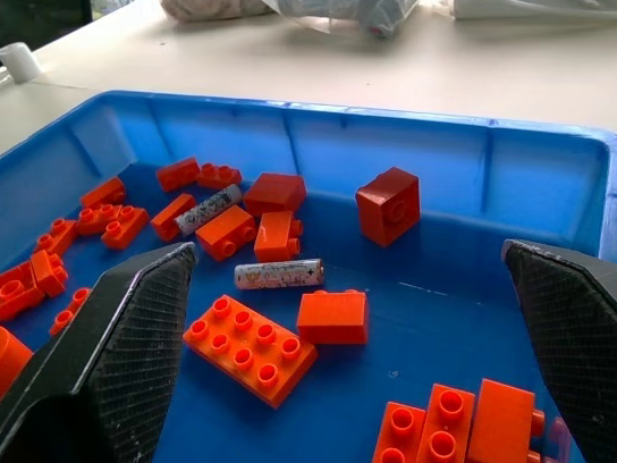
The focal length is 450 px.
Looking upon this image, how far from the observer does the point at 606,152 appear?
0.594 feet

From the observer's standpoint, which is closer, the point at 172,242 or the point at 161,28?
the point at 172,242

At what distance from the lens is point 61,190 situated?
330mm

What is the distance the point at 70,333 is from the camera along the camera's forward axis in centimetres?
6.4

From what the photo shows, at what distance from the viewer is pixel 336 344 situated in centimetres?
20.5

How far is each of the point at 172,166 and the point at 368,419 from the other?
0.742 ft

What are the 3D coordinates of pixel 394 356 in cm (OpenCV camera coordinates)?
(3.7, 5.5, 19.5)

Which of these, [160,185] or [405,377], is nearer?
[405,377]

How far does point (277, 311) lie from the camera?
0.749 feet

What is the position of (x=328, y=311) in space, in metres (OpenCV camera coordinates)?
(0.009, 0.035, 0.199)

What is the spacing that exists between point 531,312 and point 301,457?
0.388ft

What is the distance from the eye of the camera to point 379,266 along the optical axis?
23.4cm

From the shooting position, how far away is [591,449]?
69mm

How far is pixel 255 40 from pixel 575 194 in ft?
1.389

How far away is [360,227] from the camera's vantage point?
0.844 ft

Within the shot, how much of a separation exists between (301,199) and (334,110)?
62 millimetres

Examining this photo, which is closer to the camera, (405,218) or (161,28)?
(405,218)

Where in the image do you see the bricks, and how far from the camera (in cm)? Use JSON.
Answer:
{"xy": [251, 348], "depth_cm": 20.0}
